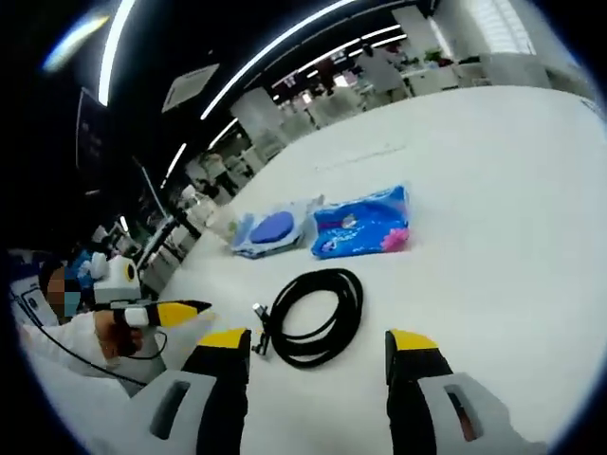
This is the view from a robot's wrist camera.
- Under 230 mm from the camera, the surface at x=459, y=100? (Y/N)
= N
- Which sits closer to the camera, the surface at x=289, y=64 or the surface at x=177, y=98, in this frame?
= surface at x=177, y=98
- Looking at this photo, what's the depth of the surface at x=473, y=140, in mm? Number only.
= 246
